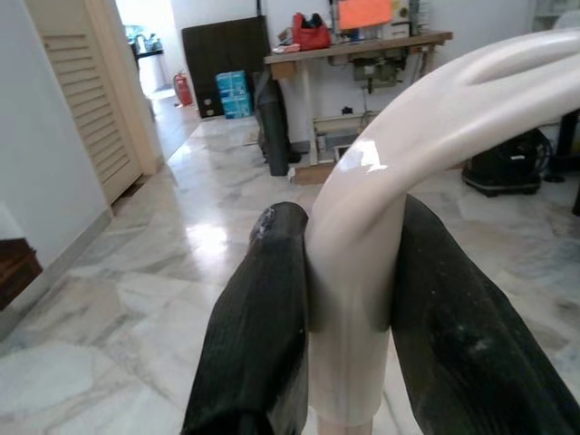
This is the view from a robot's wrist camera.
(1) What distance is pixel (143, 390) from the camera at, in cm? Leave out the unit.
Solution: 97.3
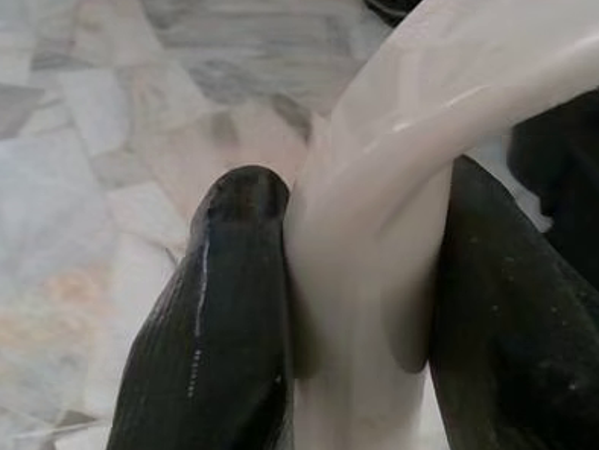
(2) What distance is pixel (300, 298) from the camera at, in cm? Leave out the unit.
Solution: 7.3
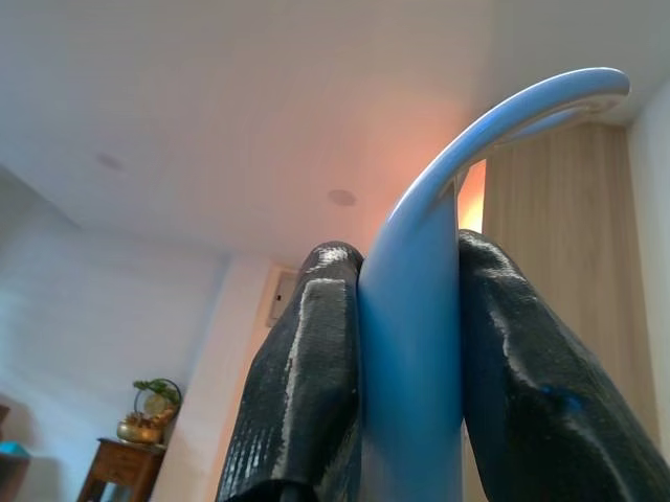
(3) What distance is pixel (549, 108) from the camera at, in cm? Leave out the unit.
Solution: 7.0
